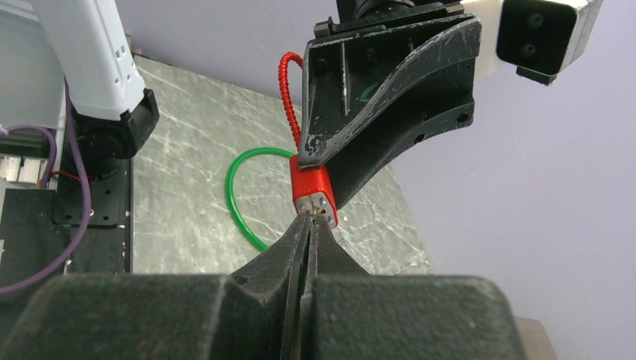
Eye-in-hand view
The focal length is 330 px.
| the spot at (x=296, y=70) z-depth (millimeters) | 798 |
| distance from the spot at (x=298, y=169) to the spot at (x=158, y=184) (millimeters) | 427 |
| estimated 3D distance, the spot at (x=400, y=231) to the spot at (x=408, y=94) (millimeters) | 689 |
| depth reading for the spot at (x=400, y=231) (millimeters) | 860 |
| the spot at (x=408, y=94) depth (from camera) (millimeters) | 215 |
